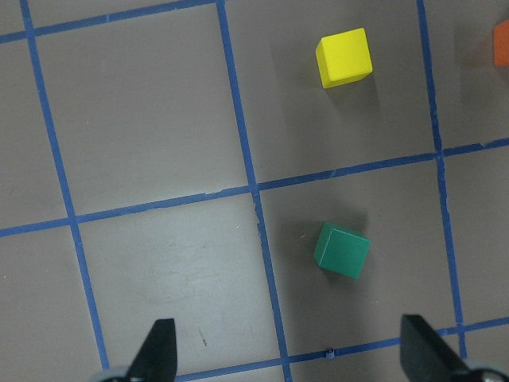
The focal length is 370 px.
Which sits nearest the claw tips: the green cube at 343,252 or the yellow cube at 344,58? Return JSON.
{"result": "green cube"}

